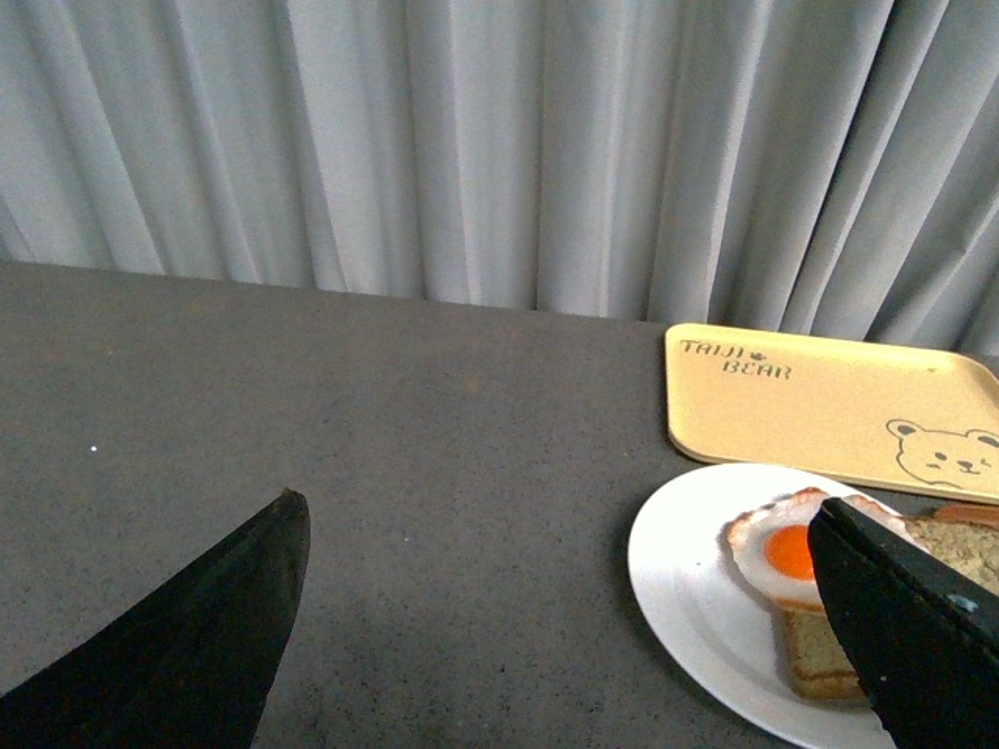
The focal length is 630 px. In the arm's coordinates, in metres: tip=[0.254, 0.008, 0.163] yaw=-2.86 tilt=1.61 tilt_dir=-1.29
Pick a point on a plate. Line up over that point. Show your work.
Plate: at (715, 624)
Spot straight below the gripper: below the picture
Offset right in the picture: about 0.126 m
Offset up in the picture: about 0.175 m
Picture right, in the arm's axes = (cos(yaw), sin(yaw)) = (cos(-2.86), sin(-2.86)) = (-0.961, -0.278)
Picture up, in the arm's axes = (-sin(yaw), cos(yaw)) = (0.278, -0.961)
Move = offset right * picture right + offset up * picture up = 0.126 * (-0.961, -0.278) + 0.175 * (0.278, -0.961) = (-0.072, -0.203) m
New position = tip + move = (0.254, 0.008) + (-0.072, -0.203) = (0.182, -0.195) m
Distance to move = sqrt((-0.072)^2 + (-0.203)^2) = 0.215 m
Lined up before moving (within 0.02 m)? 0.215 >= 0.02, so no
